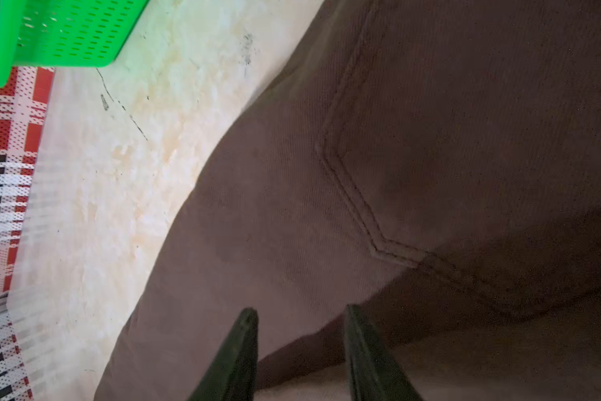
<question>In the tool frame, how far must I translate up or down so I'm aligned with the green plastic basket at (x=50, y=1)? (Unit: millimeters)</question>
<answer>It's 110 millimeters up.</answer>
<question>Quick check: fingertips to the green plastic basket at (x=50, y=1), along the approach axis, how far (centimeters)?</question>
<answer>17.9 centimeters or so.</answer>
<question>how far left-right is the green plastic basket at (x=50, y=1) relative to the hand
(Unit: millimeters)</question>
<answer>It comes to 194 millimeters left.</answer>
